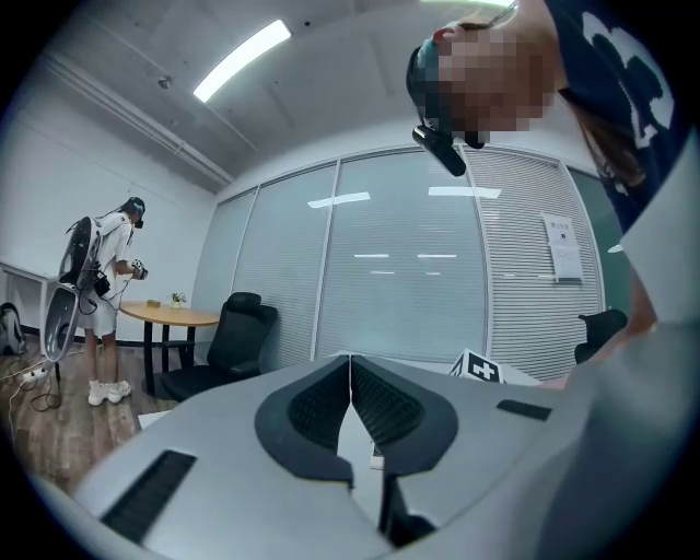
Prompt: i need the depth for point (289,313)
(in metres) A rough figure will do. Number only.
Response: 1.25

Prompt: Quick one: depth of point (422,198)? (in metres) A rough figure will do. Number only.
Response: 1.07

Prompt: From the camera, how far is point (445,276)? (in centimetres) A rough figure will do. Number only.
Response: 93

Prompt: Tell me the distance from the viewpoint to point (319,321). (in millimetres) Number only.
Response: 1145

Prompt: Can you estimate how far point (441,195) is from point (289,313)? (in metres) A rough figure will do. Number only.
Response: 1.46

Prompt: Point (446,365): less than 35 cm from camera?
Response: No.

